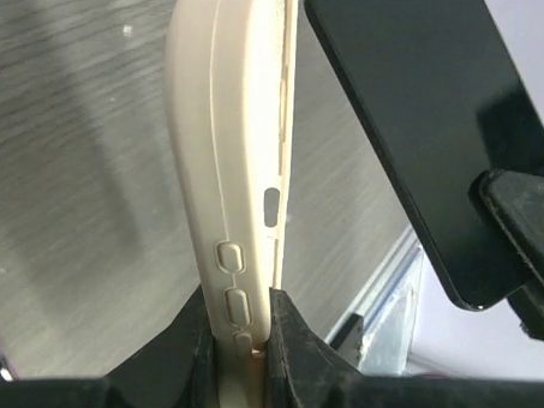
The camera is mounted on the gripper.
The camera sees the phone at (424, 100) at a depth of 20 cm.
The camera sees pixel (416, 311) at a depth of 72 cm.
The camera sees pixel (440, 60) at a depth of 21 cm.
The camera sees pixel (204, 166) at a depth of 7 cm.
